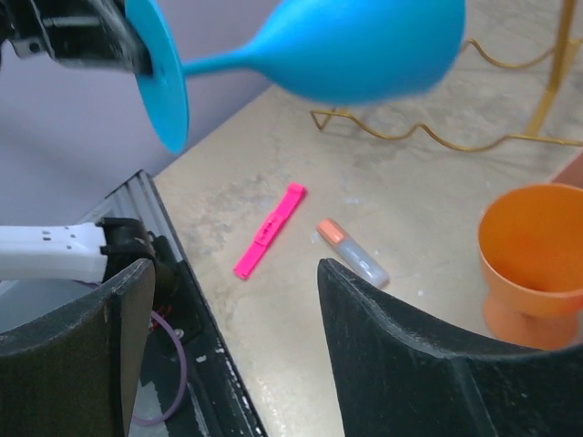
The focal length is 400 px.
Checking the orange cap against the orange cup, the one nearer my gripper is the orange cup.
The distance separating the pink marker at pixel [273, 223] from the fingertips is 16.7 inches.
